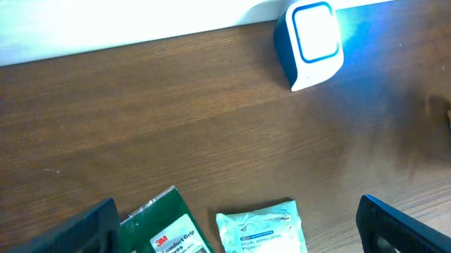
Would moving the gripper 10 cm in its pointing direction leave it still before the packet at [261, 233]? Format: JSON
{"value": true}
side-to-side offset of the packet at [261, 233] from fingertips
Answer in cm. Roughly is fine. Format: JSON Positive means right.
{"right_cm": 3}
